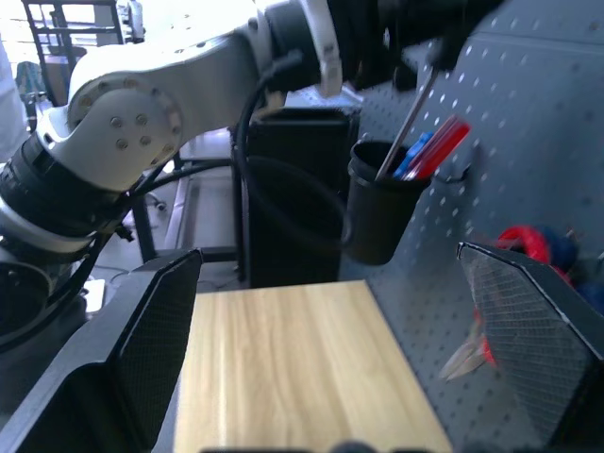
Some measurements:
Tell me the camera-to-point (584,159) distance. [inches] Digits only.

9.2

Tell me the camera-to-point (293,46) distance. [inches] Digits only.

7.0

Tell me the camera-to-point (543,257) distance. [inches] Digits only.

9.8

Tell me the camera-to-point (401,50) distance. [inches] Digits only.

7.7

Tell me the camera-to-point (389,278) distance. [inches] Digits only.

21.2

